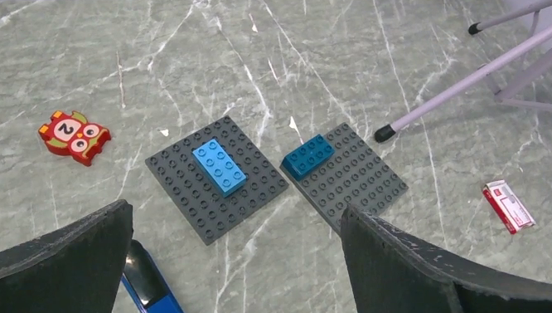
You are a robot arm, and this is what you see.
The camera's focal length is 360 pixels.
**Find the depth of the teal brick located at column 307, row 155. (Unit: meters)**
Close to 0.458 m.

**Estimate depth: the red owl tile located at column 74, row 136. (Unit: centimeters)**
Depth: 40.5 cm.

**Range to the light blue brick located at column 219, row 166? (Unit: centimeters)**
Depth: 41.6 cm.

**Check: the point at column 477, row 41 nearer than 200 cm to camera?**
yes

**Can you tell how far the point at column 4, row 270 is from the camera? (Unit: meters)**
0.072 m from the camera.

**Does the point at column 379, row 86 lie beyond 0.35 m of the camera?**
yes

